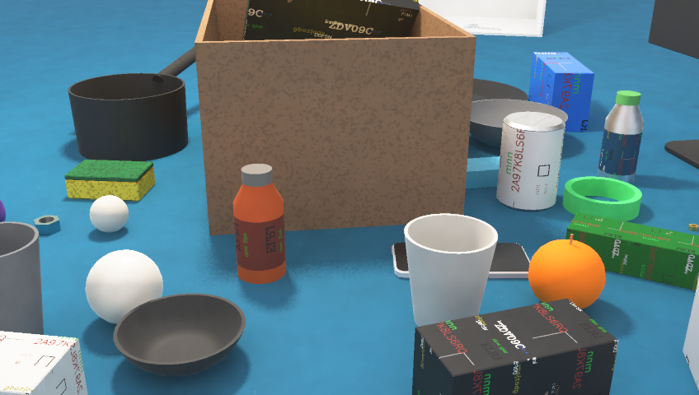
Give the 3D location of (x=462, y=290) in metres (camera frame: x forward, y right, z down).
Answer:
(0.607, 0.096, 0.079)

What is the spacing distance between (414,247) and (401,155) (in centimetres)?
22.9

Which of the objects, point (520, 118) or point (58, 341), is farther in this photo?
point (520, 118)

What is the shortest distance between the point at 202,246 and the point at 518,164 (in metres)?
0.39

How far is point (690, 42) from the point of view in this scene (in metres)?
1.15

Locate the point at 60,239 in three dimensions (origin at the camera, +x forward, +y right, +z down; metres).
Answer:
(0.808, -0.327, 0.048)

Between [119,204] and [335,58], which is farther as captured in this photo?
[119,204]

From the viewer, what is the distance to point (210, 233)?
2.689ft

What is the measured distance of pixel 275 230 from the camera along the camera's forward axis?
70.3 cm

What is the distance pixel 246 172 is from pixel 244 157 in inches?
4.20

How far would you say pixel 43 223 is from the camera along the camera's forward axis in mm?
816

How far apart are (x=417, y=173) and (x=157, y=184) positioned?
1.200 feet

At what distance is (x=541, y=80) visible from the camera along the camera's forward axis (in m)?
1.24

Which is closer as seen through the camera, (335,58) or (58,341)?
(58,341)

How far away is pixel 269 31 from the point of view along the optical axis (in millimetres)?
1010

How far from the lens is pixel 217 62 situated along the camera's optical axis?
2.449 ft

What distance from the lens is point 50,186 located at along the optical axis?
0.96m
